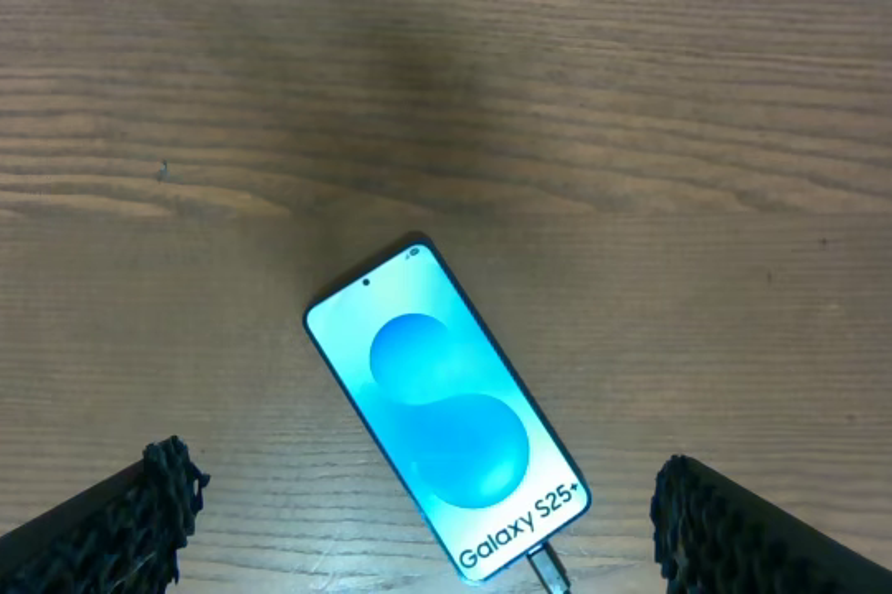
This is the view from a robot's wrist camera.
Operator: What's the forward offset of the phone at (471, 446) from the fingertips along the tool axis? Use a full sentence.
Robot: The remaining forward travel before the fingers are even with the phone at (471, 446) is 0.130 m.
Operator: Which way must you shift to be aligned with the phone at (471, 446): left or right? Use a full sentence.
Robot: Relative to the gripper, the phone at (471, 446) is on the right.
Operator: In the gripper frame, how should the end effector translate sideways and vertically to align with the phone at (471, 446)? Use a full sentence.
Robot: The in-plane displacement from the gripper axis to the phone at (471, 446) amounts to 0.023 m to the right and 0.106 m down.
